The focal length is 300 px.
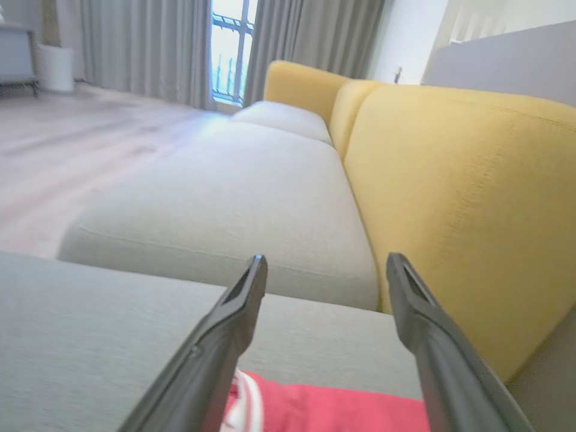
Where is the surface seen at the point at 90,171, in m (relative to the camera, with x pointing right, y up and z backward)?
(-0.928, 0.207, -1.506)

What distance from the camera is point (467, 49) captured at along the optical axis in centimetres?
113.1

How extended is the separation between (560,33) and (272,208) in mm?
819

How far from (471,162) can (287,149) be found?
0.757m

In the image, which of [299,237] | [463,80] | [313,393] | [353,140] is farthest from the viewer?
[353,140]

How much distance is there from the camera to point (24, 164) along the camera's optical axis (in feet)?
4.709

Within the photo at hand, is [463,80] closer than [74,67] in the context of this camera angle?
Yes

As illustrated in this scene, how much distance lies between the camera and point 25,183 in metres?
1.288

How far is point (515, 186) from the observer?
0.369 m

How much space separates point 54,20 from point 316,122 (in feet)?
8.338

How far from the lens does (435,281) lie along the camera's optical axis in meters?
0.449

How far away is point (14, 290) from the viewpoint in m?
0.309

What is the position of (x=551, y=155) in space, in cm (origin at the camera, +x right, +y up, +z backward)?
(34.5, 8.2, -35.2)

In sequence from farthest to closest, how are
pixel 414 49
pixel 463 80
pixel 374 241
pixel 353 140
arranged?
pixel 414 49 > pixel 353 140 > pixel 463 80 > pixel 374 241

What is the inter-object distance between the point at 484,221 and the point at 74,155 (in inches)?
73.88

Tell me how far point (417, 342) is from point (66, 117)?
8.926 ft

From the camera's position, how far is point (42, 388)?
0.217 metres

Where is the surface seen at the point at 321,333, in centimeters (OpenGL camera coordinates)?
(3.8, -13.5, -32.7)

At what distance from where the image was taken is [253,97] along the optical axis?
345.9 centimetres

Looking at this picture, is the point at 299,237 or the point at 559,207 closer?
the point at 559,207

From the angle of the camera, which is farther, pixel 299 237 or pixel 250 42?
pixel 250 42

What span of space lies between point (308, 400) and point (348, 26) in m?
3.630

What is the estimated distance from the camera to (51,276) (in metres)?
0.342
